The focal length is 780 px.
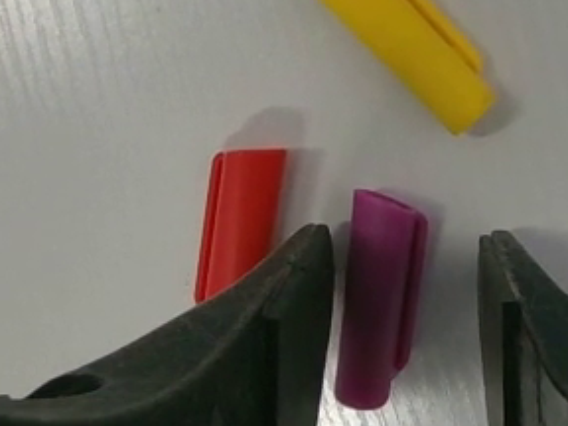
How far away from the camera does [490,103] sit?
13.5 cm

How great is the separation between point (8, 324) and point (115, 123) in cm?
4.9

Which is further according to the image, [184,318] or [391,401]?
[391,401]

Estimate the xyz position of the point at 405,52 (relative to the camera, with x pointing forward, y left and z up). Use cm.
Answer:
(13.5, -2.1, 2.9)

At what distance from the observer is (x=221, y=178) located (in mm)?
149

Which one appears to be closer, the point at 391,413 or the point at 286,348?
the point at 286,348

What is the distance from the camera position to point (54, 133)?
16.3 centimetres

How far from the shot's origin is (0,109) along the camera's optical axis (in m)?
0.165

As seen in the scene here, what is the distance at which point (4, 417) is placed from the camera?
45 mm

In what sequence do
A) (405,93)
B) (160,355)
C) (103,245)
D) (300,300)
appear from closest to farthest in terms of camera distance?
(160,355) < (300,300) < (405,93) < (103,245)

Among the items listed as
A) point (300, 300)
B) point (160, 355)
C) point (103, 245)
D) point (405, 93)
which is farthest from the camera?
point (103, 245)

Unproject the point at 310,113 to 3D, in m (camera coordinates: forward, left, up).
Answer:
(0.150, -0.005, 0.019)

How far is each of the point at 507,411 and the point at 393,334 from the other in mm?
35

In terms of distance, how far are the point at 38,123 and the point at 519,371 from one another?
10.7cm

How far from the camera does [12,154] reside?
166 millimetres

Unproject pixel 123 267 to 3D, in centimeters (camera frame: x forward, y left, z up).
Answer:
(16.6, 3.1, -1.1)

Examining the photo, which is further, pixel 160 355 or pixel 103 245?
pixel 103 245

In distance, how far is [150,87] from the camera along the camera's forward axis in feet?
0.514

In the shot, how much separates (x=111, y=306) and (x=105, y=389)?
94 millimetres

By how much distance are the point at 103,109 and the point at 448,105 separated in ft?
0.224

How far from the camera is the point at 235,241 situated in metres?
0.150

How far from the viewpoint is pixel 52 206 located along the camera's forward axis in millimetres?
167
